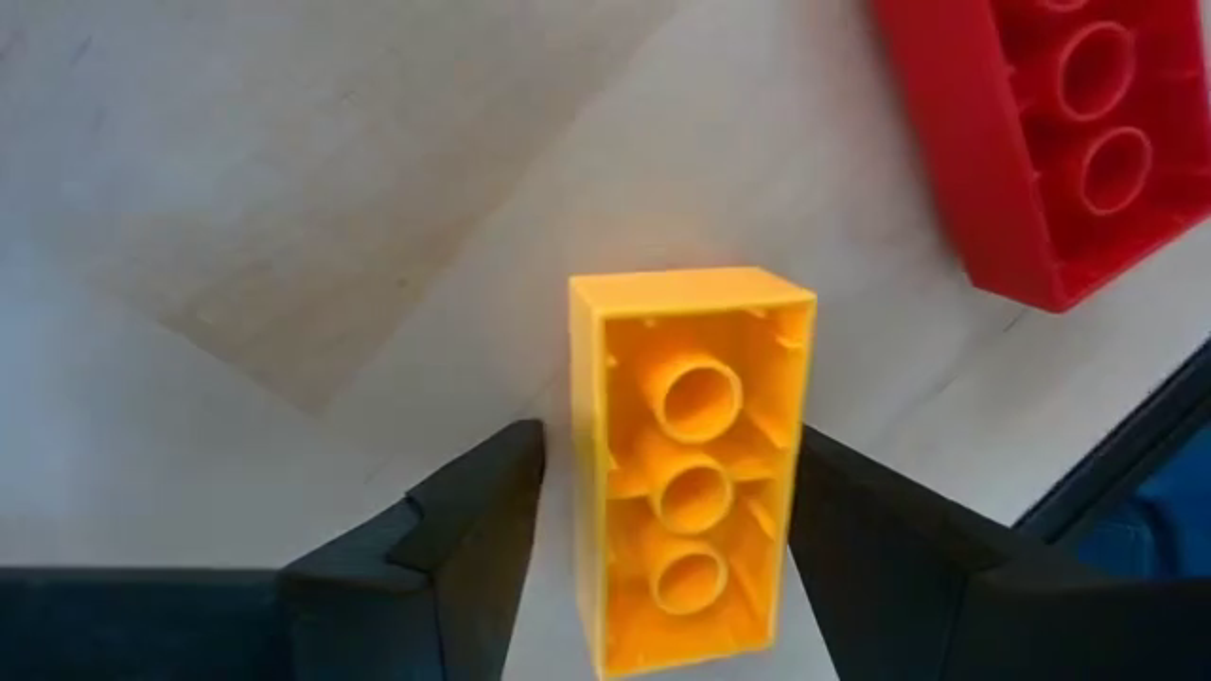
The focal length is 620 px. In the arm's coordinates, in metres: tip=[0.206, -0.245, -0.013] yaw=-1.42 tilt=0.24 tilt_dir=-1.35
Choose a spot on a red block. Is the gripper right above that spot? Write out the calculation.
Red block: at (1053, 86)
Spot straight below the gripper: (666, 453)
Gap right in the image ≈ 0.046 m
Gap up in the image ≈ 0.060 m
Image right, in the arm's axes = (cos(yaw), sin(yaw)) = (cos(-1.42), sin(-1.42)) = (0.150, -0.989)
Image up, in the arm's axes = (-sin(yaw), cos(yaw)) = (0.989, 0.150)
Move = gap right × image right + gap up × image up = 0.046 × (0.150, -0.989) + 0.060 × (0.989, 0.150) = (0.066, -0.036) m
Target = tip + move = (0.206, -0.245) + (0.066, -0.036) = (0.272, -0.281) m
Distance to move = √(0.066² + (-0.036)²) = 0.075 m
Lined up (within 0.02 m)? 0.075 ≥ 0.02, so no
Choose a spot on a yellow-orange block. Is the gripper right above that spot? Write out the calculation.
Yellow-orange block: at (691, 339)
Spot straight below the gripper: (666, 453)
Gap right in the image ≈ 0.000 m
Gap up in the image ≈ 0.024 m
Image right, in the arm's axes = (cos(yaw), sin(yaw)) = (cos(-1.42), sin(-1.42)) = (0.150, -0.989)
Image up, in the arm's axes = (-sin(yaw), cos(yaw)) = (0.989, 0.150)
Move = gap right × image right + gap up × image up = 0.000 × (0.150, -0.989) + 0.024 × (0.989, 0.150) = (0.024, 0.004) m
Target = tip + move = (0.206, -0.245) + (0.024, 0.004) = (0.230, -0.241) m
Distance to move = √(0.024² + 0.004²) = 0.024 m
Lined up (within 0.02 m)? 0.024 ≥ 0.02, so no
